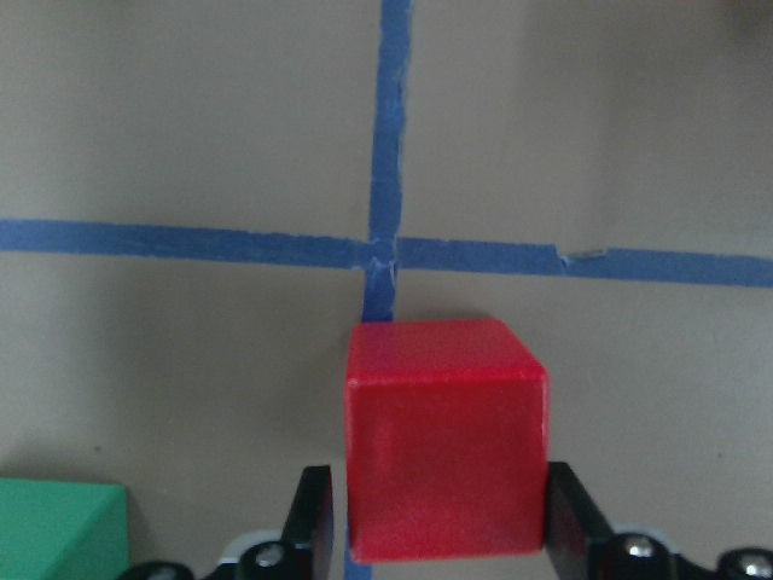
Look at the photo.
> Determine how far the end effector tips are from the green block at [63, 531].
roughly 10.8 centimeters
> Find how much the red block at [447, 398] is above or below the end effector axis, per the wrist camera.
3.5 centimeters up
